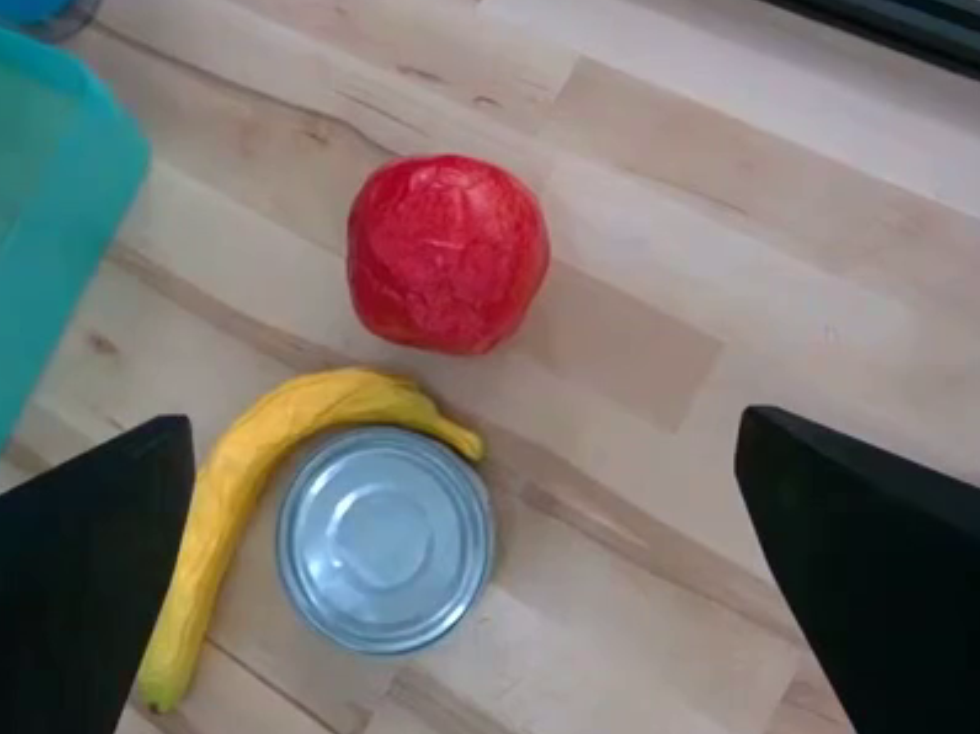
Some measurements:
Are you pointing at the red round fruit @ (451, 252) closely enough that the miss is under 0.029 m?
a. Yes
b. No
a

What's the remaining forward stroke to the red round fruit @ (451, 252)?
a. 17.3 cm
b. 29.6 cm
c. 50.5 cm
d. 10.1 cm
a

